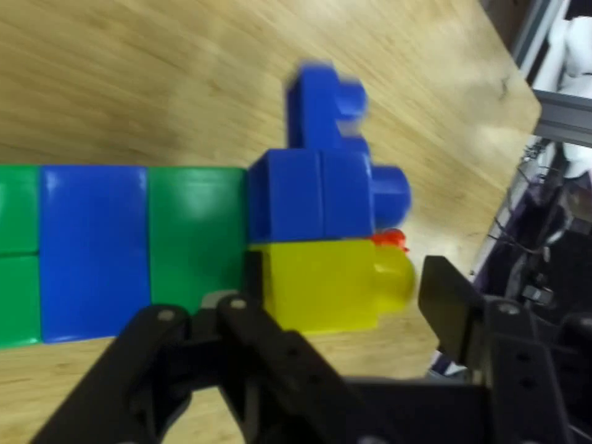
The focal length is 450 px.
Question: How much distance separates the camera from the spot at pixel 146,283, in meters? Reply in plain English.
Answer: Roughly 0.165m.

Question: does the spot at pixel 264,75 exceed 0.14m in distance from the camera
Answer: yes

Question: Who is nearer to the camera, the spot at pixel 352,234 or the spot at pixel 557,425? Reply in plain English.
Answer: The spot at pixel 557,425 is the nearer one.

Question: Based on this photo, what's the distance between the spot at pixel 557,425 and the spot at pixel 78,300, in meters? Reply in plain English.
Answer: It comes to 0.143m.

Question: If I drew a straight line from the spot at pixel 533,335 to the spot at pixel 264,75, how long would it be, in meters? Reply in plain English.
Answer: Roughly 0.250m in a straight line.

Question: What's the camera depth reading for the spot at pixel 533,335, in meters? Reply in plain English.
Answer: The spot at pixel 533,335 sits about 0.115m away.

Question: Compute the depth of the spot at pixel 32,297 in camera coordinates. (Unit: meters) Reply in plain English.
Answer: About 0.149m from the camera.

Question: At what distance from the camera does the spot at pixel 78,300 appear, in meters? Reply in plain English.
Answer: I'd say 0.155m.

